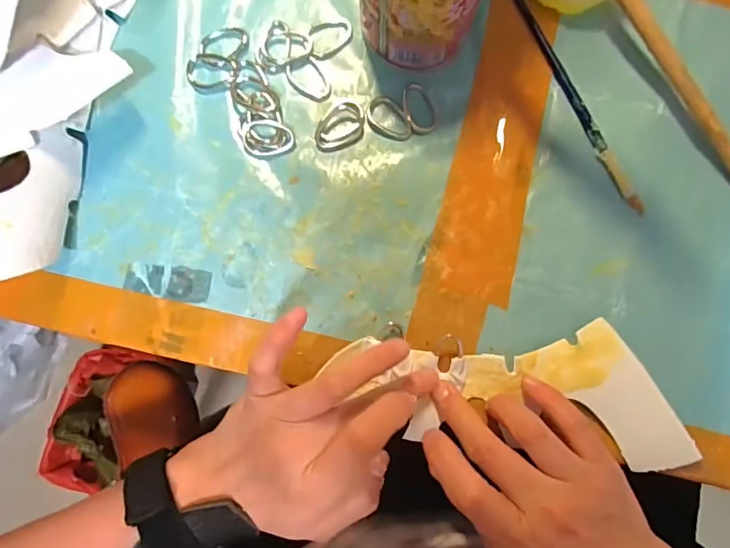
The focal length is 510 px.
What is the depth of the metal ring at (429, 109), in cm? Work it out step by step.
Opposite edges: (408, 83), (428, 134)
Physical size ≈ 3.1 cm
Apparent size = √((428 - 408)² + (134 - 83)²) = 55 px
Distance from the camera = focal length · physical size / apparent size = 510 · 3.1 / 55 = 28.7 cm
